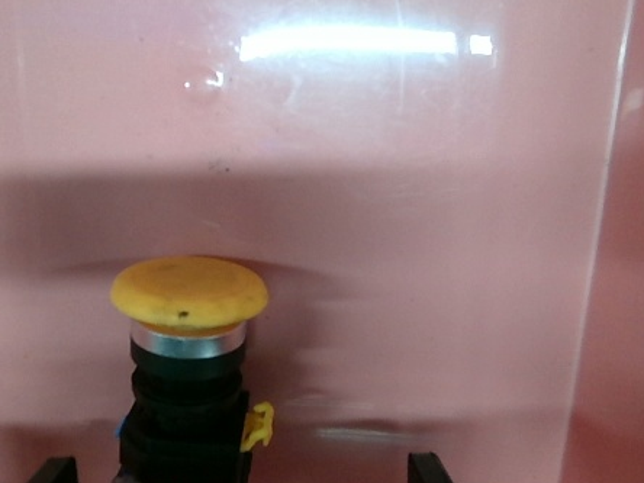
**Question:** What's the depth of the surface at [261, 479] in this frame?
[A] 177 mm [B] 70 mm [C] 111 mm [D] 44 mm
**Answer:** [A] 177 mm

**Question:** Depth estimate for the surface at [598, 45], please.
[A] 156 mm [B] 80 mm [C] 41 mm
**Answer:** [A] 156 mm

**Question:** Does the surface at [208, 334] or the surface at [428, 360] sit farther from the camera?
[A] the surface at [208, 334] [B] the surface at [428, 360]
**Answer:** [B] the surface at [428, 360]

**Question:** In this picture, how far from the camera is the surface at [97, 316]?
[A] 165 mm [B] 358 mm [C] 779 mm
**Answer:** [A] 165 mm

